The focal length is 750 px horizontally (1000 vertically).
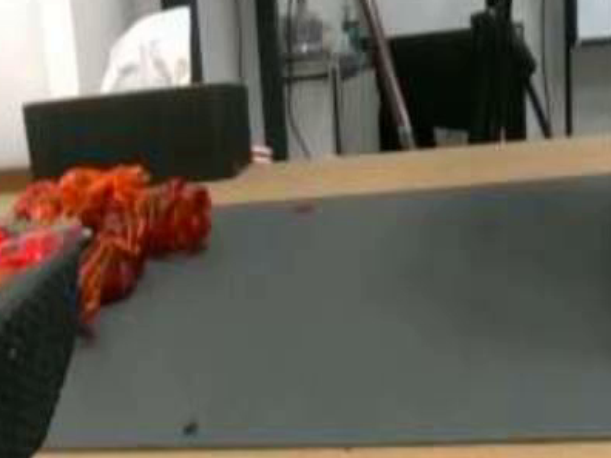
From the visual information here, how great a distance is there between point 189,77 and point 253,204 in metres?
0.255

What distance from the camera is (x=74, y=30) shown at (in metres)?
0.930

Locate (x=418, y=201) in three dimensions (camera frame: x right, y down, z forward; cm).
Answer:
(8.8, -1.6, 57.7)

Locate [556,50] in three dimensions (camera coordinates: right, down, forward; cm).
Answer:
(88.8, -47.4, 261.7)

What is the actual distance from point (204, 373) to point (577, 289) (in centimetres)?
17.4

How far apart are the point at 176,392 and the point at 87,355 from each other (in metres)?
0.073

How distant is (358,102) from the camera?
7.948ft

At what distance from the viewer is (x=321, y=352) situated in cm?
31.1

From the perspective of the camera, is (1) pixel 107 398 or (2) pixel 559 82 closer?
(1) pixel 107 398

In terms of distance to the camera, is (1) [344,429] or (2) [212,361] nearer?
(1) [344,429]

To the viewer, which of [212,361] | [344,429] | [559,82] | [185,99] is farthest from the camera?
[559,82]

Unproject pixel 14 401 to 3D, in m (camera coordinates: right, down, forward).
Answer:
(-0.037, 0.017, 0.096)

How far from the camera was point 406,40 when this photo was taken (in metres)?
2.816

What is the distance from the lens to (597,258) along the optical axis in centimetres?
38.0

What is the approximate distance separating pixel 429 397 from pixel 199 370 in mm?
101

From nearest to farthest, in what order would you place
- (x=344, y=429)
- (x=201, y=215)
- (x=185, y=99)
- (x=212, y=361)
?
(x=344, y=429), (x=212, y=361), (x=201, y=215), (x=185, y=99)

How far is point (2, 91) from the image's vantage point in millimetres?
921

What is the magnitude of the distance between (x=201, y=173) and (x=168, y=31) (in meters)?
0.135

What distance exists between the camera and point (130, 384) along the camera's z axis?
1.000 feet

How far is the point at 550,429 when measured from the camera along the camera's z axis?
0.226 metres

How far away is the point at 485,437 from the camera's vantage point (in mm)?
227

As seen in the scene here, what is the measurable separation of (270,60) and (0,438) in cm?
147.8

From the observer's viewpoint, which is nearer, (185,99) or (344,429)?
(344,429)
